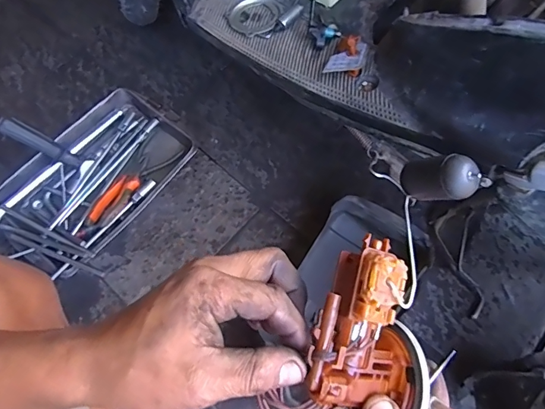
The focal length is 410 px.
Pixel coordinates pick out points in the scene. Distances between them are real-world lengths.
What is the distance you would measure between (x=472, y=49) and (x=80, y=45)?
2.918ft

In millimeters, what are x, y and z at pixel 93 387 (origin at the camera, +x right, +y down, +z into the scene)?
(-96, 97, 234)

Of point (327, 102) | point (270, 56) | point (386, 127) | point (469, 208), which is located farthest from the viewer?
point (469, 208)

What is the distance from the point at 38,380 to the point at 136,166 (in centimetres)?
61.8

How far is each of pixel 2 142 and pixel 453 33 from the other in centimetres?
88.8

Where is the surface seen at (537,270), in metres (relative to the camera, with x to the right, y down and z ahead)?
(0.467, 0.113, 0.732)

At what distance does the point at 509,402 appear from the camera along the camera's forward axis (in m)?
0.514

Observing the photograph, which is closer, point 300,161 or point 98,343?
point 98,343

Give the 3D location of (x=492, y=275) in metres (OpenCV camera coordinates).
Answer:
(0.386, 0.121, 0.730)

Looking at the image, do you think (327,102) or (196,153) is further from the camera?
(196,153)

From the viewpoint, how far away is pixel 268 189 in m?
0.802

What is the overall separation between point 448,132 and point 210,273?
12.67 inches

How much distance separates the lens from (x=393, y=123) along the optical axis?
484 millimetres

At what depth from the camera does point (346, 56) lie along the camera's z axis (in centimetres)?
54.0

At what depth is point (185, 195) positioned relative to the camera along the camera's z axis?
2.640 ft

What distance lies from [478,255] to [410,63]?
16.57 inches

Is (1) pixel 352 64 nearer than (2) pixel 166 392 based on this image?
No

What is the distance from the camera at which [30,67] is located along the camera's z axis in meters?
0.926

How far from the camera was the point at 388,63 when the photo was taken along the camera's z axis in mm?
517

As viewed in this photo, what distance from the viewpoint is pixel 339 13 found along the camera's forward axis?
2.021ft

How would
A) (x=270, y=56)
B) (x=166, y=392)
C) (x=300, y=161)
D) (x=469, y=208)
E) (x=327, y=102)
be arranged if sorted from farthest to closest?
1. (x=300, y=161)
2. (x=469, y=208)
3. (x=270, y=56)
4. (x=327, y=102)
5. (x=166, y=392)

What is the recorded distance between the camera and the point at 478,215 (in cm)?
76.0

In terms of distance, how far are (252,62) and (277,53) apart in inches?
1.62
